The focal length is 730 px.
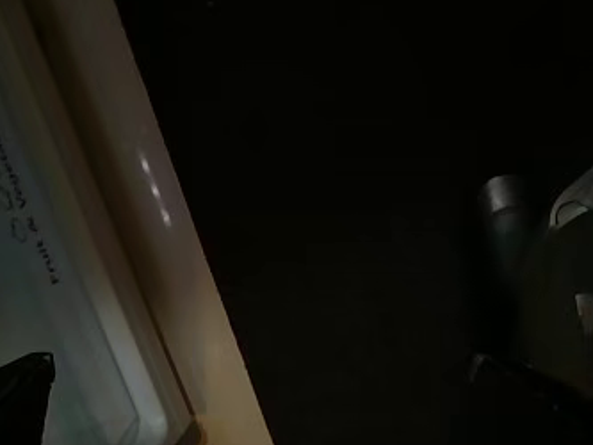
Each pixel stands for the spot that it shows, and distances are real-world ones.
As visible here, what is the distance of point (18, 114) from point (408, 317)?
34.1 cm

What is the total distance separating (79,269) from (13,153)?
9.5 cm

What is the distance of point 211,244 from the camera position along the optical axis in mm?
610

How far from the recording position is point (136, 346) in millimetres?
554

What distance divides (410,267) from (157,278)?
0.21 meters

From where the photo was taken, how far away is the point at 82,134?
58.9 cm

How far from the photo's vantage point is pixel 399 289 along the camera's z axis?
0.60 meters

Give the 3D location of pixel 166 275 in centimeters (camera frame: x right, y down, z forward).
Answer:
(-11.1, 4.5, 61.2)

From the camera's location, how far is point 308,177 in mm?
598

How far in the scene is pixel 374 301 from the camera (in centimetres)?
60.4

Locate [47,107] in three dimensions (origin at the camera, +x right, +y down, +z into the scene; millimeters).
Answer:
(-185, -85, 532)

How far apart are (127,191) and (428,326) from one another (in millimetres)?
272

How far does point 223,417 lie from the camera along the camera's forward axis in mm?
632

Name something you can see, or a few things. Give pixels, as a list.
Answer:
- clear fridge shelf (15, 210)

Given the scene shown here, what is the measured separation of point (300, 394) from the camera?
2.039ft
